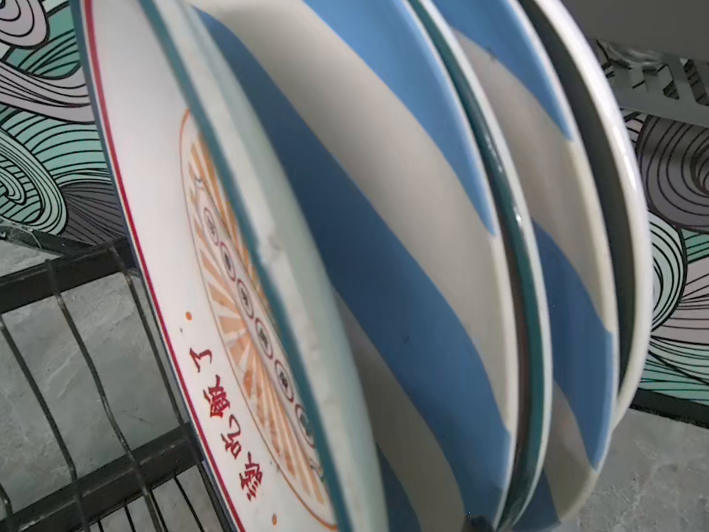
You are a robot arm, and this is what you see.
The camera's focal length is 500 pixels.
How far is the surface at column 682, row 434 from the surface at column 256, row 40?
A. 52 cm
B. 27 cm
A

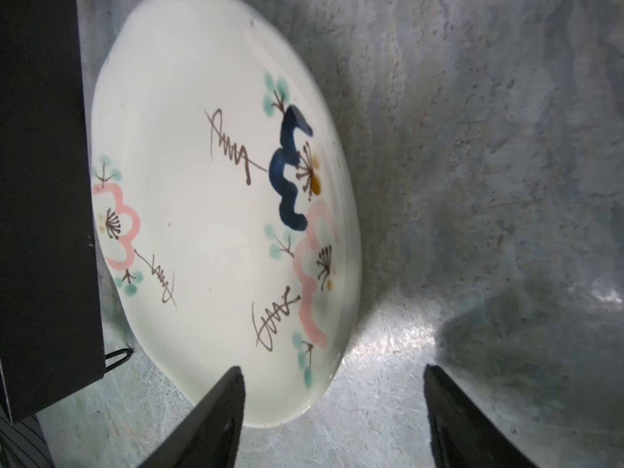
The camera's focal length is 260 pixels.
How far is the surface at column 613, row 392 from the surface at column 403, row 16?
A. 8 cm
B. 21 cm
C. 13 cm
C

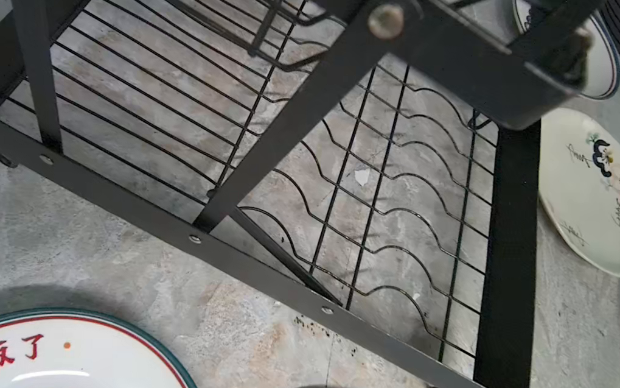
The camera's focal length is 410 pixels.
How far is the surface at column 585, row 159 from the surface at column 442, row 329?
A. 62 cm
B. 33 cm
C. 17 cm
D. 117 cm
B

